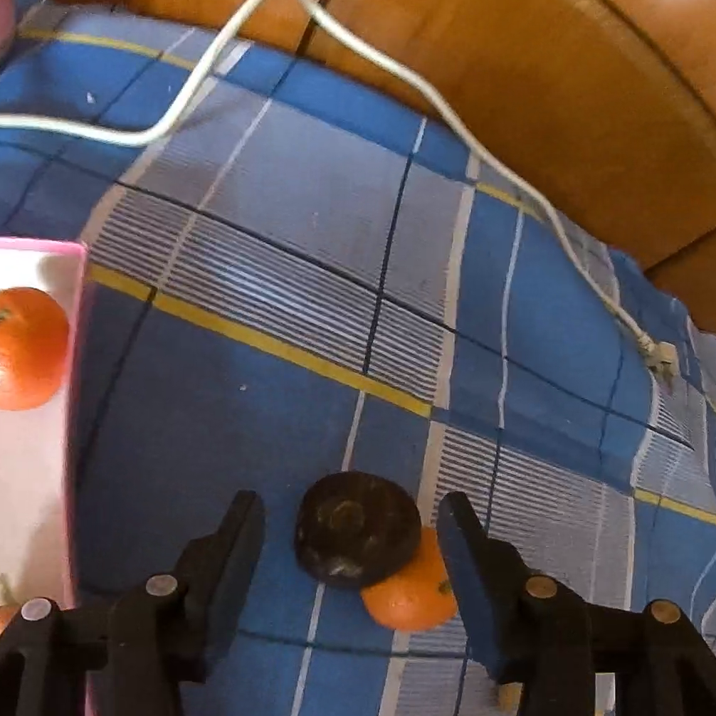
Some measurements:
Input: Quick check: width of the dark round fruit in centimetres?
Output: 4.1 cm.
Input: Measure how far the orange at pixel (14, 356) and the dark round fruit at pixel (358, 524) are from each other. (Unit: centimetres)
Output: 11.7 cm.
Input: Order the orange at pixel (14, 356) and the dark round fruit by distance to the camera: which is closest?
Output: The orange.
